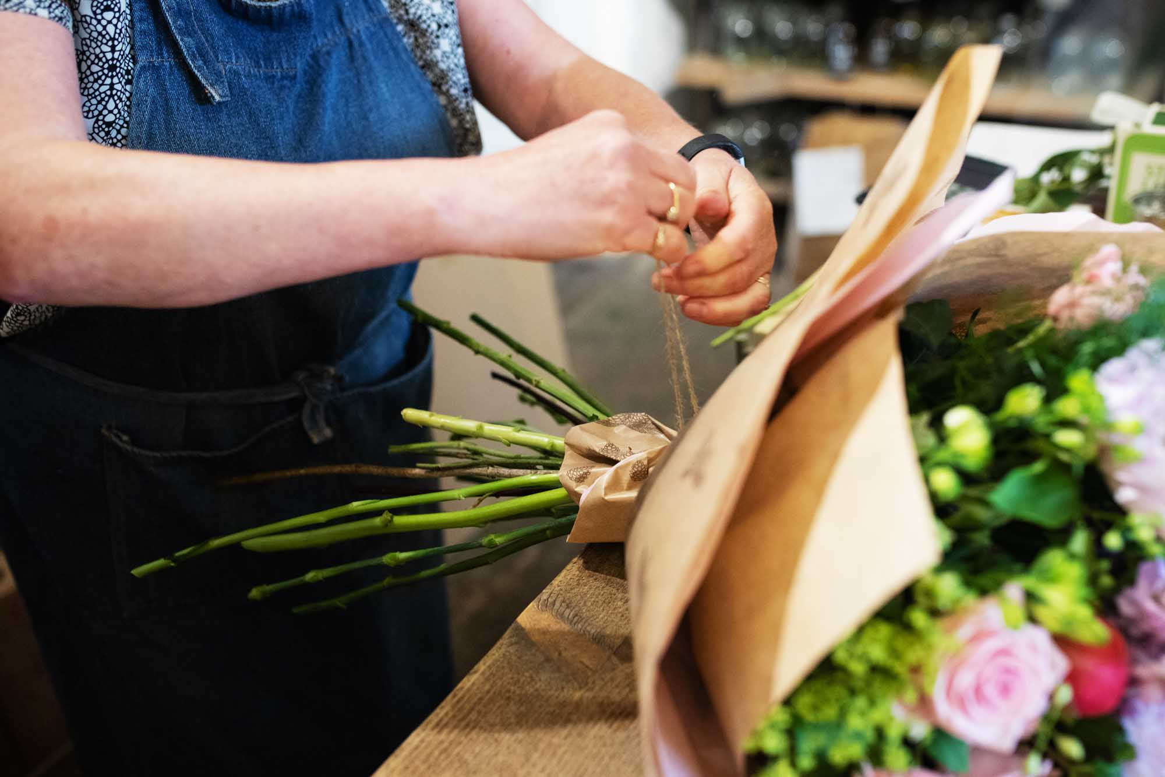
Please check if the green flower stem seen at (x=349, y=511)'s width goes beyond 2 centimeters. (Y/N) N.
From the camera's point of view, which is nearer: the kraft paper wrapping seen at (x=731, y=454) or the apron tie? The kraft paper wrapping.
